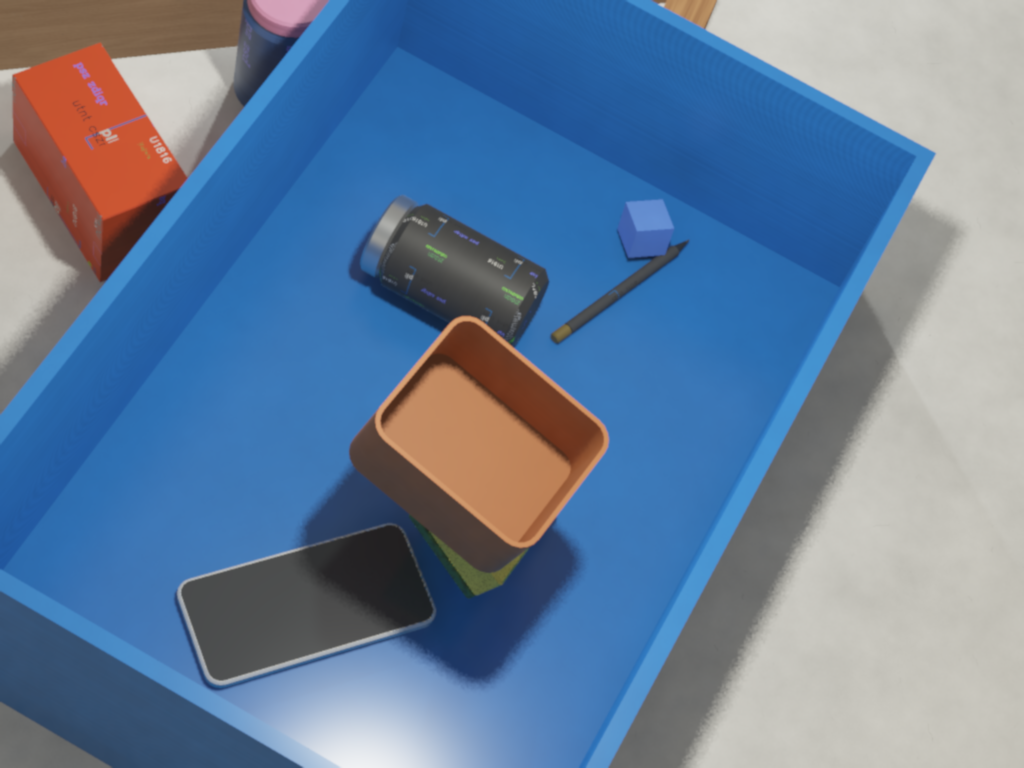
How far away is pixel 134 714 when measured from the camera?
124.6 cm

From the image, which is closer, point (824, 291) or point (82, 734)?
point (82, 734)

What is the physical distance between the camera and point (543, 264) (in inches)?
62.06

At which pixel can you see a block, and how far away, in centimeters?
(645, 228), 156.3 centimeters

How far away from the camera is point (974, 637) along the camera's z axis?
1.49 meters

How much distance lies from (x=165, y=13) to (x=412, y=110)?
1.13m

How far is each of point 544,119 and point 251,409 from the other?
0.33 meters

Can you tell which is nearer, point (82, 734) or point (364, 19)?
point (82, 734)

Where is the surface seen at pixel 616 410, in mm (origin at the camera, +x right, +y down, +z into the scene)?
(73, 19, 1527)

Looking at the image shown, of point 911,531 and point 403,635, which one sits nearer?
point 403,635

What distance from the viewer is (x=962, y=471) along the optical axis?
155.9 centimetres

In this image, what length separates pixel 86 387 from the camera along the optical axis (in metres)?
1.34

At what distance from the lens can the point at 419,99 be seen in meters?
1.63

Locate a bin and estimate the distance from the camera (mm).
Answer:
(479,446), 1377 mm

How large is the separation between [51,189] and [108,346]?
0.705 ft

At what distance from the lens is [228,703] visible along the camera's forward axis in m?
1.19

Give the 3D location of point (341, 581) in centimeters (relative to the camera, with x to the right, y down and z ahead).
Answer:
(-11.1, 12.8, 141.4)

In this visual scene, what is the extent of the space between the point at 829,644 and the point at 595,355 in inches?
10.27

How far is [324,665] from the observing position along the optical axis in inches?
54.80
